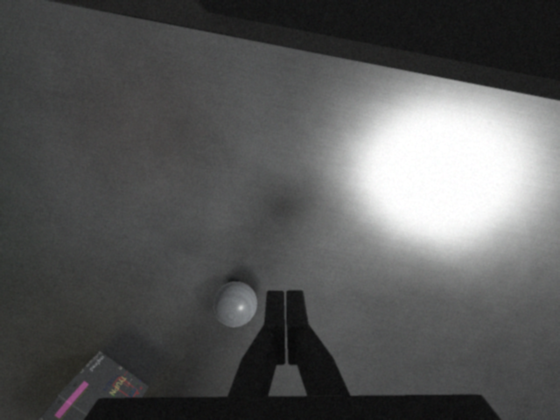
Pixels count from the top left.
What depth does the camera see the box located at (93, 388) at?
roughly 0.279m
whats closer to the camera pixel (159, 290) or the ball located at (234, 304)
the ball located at (234, 304)
Distance of pixel (516, 276) from the lens?
roughly 0.263m
Quick one: depth of pixel (450, 24)?
roughly 0.728m
Tell me if pixel (255, 232) is nearer to the camera than 0.5m. Write 1 for yes and 0 for no.
1
When you look at this photo, can you tell me which of the two, pixel (448, 377) or pixel (15, 95), is positioned farther away from the camera that took it?
pixel (448, 377)
